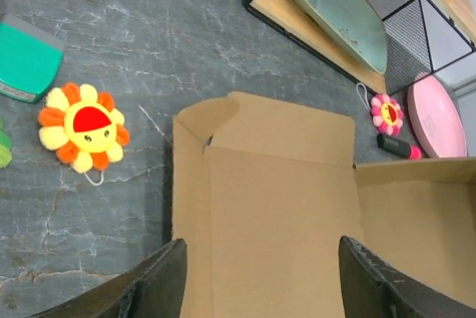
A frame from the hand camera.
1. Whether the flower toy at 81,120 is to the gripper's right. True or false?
false
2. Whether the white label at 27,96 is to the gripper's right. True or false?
false
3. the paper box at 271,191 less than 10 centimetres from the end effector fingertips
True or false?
false
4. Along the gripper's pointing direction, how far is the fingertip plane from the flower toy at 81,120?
Roughly 5.7 inches ahead of the tips.
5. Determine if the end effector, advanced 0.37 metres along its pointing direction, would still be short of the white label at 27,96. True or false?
false
